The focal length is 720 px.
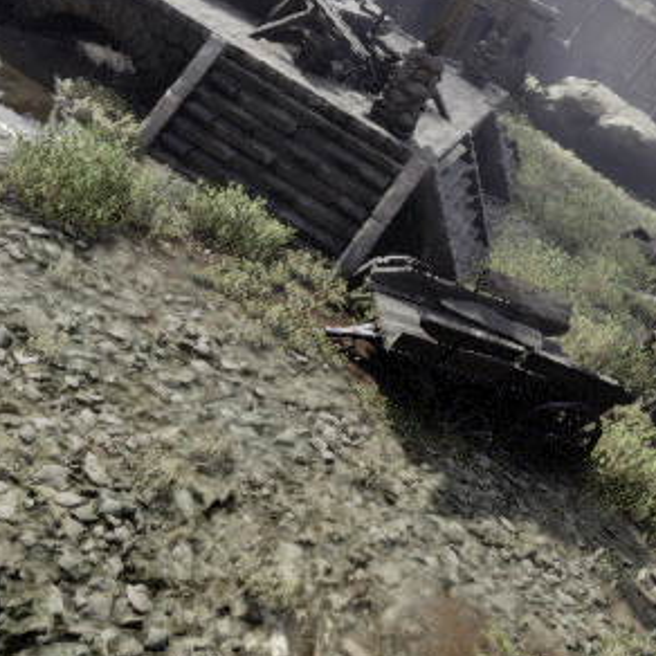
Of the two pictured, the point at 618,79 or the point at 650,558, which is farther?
the point at 618,79

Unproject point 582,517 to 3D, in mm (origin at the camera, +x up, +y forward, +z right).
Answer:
(-2238, 8743, 2857)

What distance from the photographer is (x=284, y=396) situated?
763cm

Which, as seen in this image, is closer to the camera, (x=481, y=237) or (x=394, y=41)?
(x=481, y=237)

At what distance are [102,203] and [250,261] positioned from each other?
2044 millimetres

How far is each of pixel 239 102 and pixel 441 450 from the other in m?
6.39

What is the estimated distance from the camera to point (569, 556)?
796 cm

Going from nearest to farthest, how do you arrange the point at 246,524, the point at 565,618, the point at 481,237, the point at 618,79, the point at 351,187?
the point at 246,524, the point at 565,618, the point at 351,187, the point at 481,237, the point at 618,79

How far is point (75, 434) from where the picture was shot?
5.63m

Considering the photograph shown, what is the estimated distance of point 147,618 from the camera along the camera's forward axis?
15.2 ft

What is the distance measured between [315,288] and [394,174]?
2563 mm

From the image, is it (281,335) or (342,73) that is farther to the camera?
(342,73)

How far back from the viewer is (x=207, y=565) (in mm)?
5291

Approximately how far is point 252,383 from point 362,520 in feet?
6.03

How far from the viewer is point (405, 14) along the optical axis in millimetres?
29679

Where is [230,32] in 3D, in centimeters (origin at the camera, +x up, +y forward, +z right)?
(493, 1261, -175)

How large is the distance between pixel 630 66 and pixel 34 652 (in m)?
41.5

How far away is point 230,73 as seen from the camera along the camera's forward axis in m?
11.6

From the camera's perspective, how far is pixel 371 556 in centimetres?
635

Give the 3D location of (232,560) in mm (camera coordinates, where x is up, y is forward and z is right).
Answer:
(-1840, 5460, -764)

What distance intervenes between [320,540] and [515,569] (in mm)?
2254

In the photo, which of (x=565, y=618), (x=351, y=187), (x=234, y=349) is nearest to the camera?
(x=565, y=618)

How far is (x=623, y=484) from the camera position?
32.6 ft
